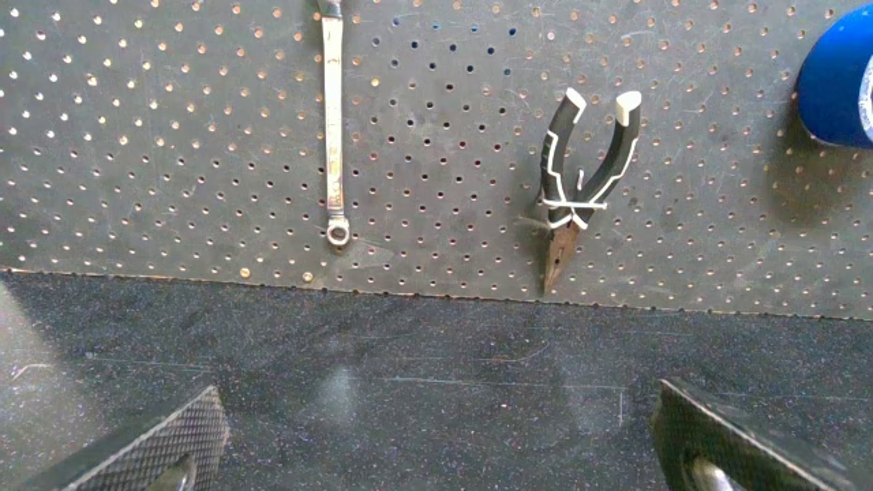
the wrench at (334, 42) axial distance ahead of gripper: 0.24 m.
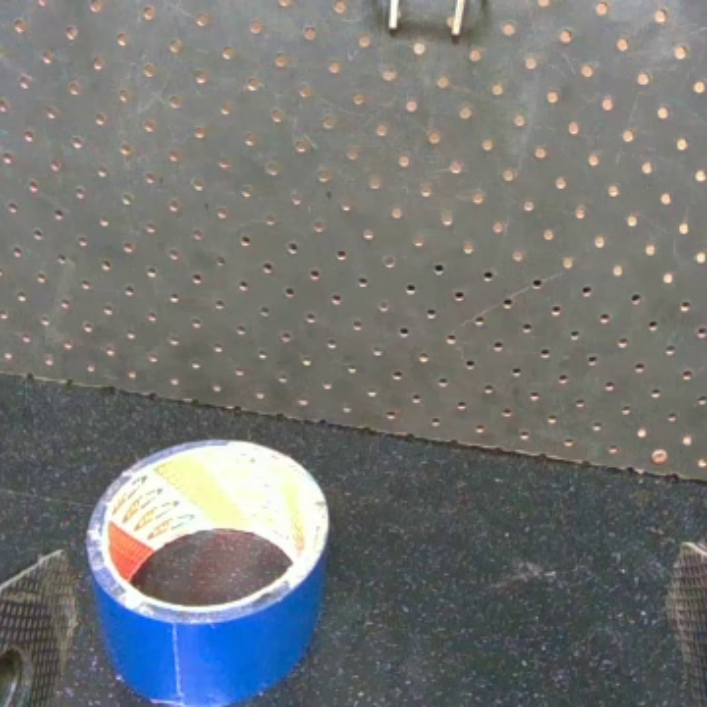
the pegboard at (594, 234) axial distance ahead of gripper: 0.24 m.
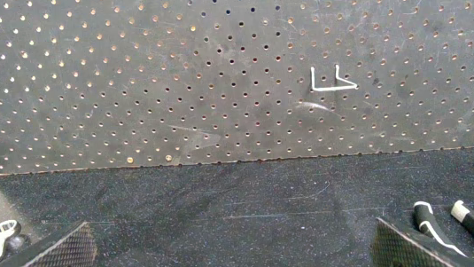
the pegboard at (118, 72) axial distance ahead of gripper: 0.25 m.
